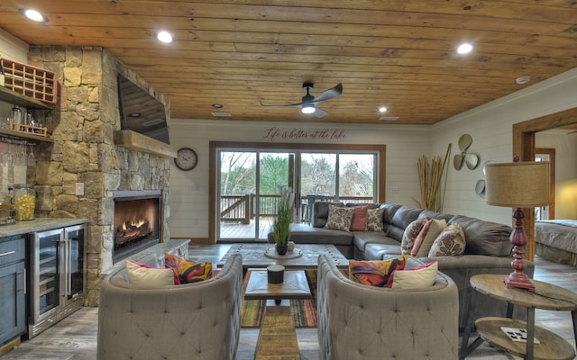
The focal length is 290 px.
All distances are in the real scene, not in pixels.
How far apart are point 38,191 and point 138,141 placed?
3.47 ft

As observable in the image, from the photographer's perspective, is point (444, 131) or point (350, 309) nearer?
point (350, 309)

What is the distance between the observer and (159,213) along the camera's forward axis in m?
4.40

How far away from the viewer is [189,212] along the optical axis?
20.3 ft

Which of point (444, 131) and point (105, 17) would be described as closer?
point (105, 17)

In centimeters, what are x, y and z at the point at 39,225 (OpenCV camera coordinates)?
(-208, 38, 245)

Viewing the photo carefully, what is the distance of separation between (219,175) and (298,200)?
180 centimetres

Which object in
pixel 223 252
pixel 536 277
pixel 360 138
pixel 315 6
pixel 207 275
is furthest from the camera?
pixel 360 138

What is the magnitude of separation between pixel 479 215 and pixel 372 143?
2484 millimetres

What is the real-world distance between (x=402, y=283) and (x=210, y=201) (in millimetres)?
5123

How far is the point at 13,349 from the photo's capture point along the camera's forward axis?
2.24m

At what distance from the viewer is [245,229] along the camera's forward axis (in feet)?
21.3

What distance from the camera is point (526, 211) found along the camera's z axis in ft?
13.0

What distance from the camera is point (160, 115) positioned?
4.20 metres

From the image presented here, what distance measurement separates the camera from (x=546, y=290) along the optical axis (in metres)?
1.94

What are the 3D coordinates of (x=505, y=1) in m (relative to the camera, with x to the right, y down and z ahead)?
(1.59, -1.31, 2.14)

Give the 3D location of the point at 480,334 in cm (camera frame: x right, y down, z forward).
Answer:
(128, 103, 196)

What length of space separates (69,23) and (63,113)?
906mm

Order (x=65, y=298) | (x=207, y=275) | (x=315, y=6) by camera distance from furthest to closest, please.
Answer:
(x=65, y=298) > (x=315, y=6) > (x=207, y=275)

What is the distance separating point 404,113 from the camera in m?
5.54

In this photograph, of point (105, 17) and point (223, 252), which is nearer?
point (105, 17)

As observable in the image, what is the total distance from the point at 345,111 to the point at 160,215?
361 centimetres

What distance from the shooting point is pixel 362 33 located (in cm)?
263
